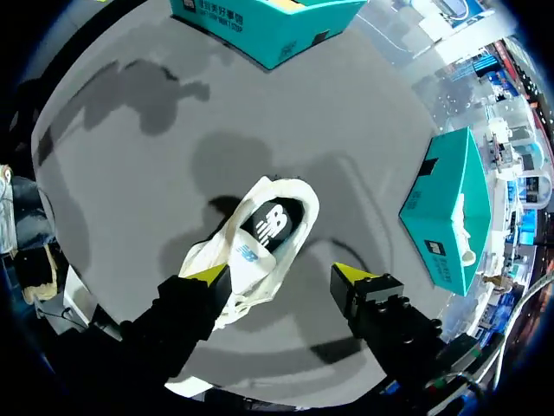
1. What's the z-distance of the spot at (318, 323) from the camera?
30.6 cm
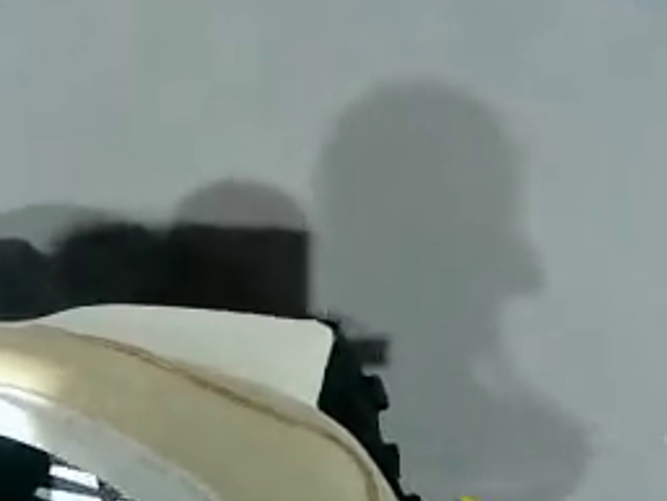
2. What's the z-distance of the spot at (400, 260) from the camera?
28.8 cm
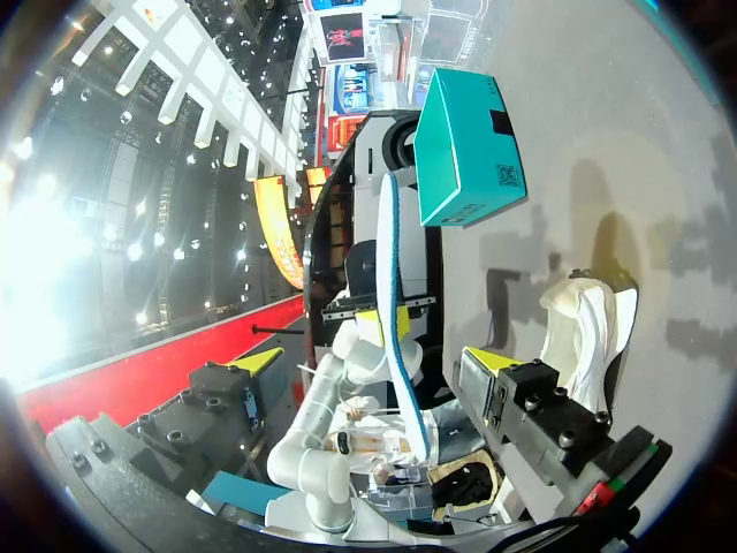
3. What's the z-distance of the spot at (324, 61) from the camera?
531.8 cm
